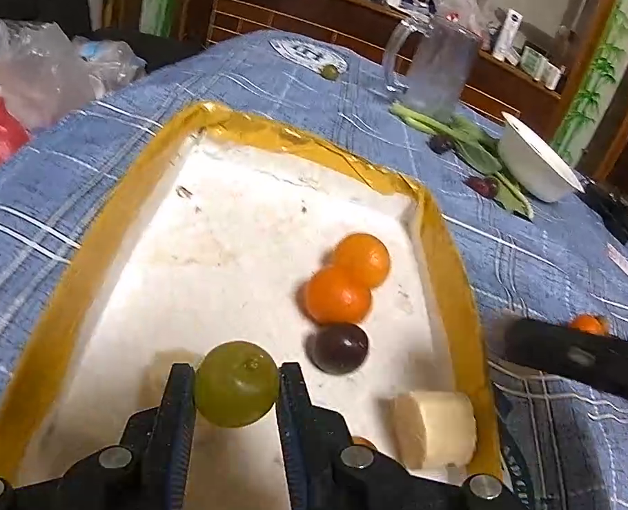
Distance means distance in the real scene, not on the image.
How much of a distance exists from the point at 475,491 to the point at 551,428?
0.214 meters

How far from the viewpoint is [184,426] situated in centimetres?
9.1

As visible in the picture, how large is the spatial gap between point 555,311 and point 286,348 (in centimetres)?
26.2

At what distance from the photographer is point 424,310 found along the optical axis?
0.267m

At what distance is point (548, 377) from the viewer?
10.30 inches

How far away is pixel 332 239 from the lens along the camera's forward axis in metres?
0.287

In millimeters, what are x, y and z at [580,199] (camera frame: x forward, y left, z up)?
(620, -461, 95)

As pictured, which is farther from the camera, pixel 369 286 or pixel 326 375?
pixel 369 286

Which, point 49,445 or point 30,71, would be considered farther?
point 30,71

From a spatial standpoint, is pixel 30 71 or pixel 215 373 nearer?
pixel 215 373

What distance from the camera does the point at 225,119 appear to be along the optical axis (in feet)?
0.930

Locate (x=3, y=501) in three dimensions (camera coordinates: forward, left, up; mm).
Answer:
(52, 54, -46)

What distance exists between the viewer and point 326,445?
0.085 m

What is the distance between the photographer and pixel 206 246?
239 millimetres

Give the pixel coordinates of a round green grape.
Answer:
[237, 384]

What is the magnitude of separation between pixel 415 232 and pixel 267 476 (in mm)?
212

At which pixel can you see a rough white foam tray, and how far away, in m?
(239, 228), 0.260 m

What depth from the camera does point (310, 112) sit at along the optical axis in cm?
43.8

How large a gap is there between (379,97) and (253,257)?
1.364 feet

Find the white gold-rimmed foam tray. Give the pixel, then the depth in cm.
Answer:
(128, 208), 19.3 cm
